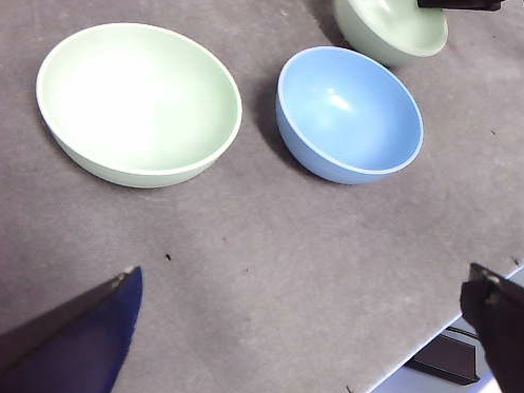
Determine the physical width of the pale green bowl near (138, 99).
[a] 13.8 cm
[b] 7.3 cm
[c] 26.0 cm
[a] 13.8 cm
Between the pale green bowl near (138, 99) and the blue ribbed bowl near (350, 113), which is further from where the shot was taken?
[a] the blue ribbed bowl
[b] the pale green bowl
[a] the blue ribbed bowl
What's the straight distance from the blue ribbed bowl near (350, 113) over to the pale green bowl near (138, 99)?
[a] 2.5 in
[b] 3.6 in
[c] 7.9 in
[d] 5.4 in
[c] 7.9 in
